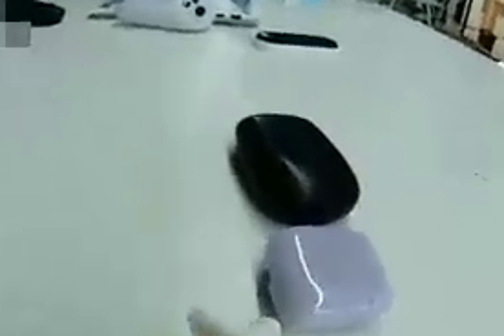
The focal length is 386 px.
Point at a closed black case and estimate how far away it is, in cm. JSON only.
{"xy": [294, 163], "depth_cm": 19.6}
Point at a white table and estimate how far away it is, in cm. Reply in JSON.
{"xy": [35, 273], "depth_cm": 14.2}
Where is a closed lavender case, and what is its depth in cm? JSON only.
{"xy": [326, 270], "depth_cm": 14.1}
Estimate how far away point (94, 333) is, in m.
0.126
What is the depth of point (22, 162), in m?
0.205
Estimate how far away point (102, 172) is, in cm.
20.8
